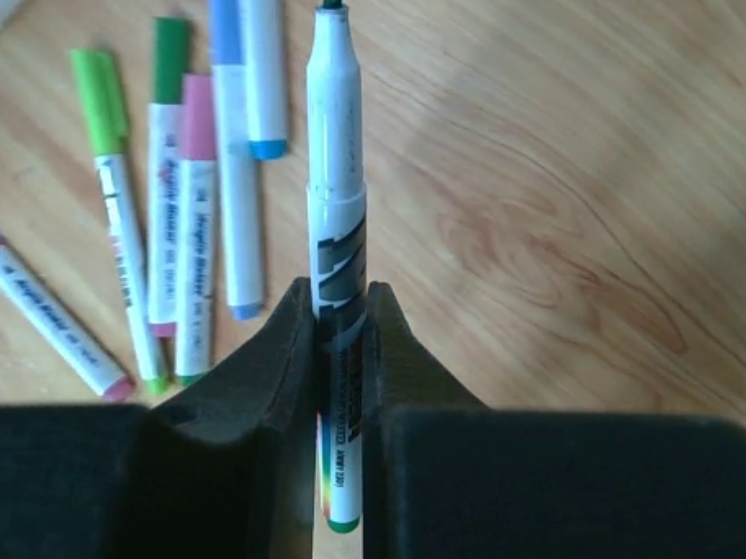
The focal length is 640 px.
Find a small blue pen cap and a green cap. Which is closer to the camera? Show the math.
Small blue pen cap: at (223, 10), depth ≈ 21.4 cm
Green cap: at (95, 72), depth ≈ 24.2 cm
Depths: 21.4 < 24.2
Closer: small blue pen cap
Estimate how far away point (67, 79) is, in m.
0.259
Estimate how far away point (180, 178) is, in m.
0.234
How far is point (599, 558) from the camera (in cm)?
2.9
